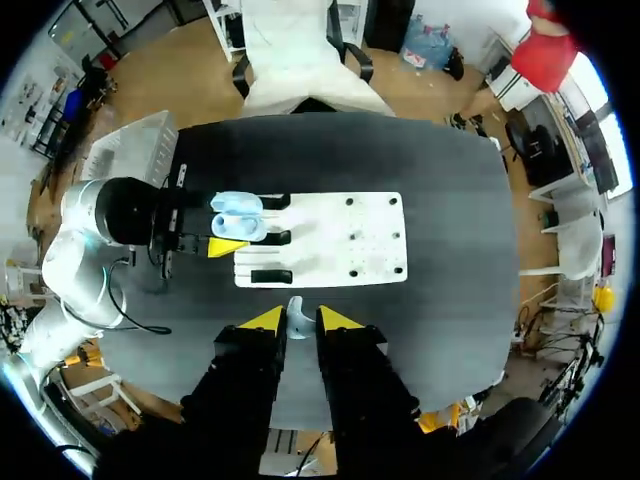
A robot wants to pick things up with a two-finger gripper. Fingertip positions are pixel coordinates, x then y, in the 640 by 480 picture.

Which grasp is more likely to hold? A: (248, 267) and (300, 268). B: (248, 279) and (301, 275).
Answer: B

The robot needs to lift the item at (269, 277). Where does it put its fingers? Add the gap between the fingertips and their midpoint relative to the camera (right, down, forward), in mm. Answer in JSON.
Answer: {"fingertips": [[248, 276], [300, 275]], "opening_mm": 87, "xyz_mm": [-57, 70, 340]}

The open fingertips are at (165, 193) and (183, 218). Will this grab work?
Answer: No

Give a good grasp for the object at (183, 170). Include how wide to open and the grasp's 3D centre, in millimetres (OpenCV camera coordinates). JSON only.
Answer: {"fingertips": [[182, 209], [198, 160]], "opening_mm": 67, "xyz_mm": [-150, -62, 234]}

